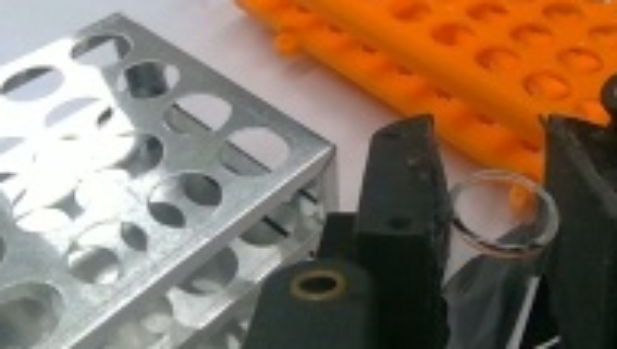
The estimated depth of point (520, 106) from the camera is twenty-four centimetres.
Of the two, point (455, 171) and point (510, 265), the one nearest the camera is point (510, 265).
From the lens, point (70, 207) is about nineteen centimetres away.
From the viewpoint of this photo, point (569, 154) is nine centimetres away.
